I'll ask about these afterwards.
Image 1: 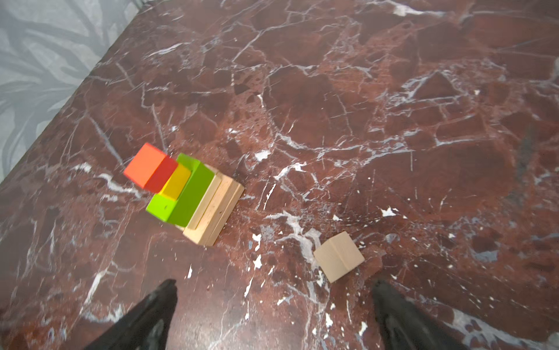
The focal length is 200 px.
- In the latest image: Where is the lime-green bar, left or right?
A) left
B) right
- A
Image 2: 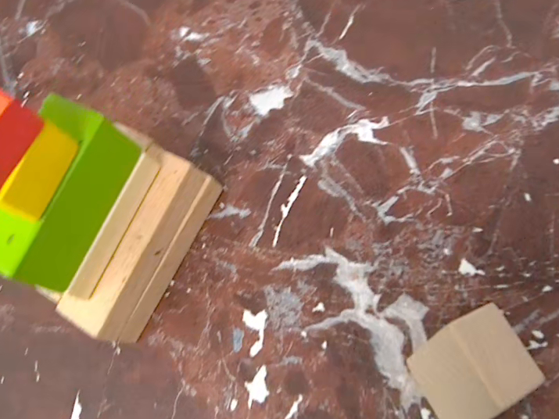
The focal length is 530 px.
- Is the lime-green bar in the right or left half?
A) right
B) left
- B
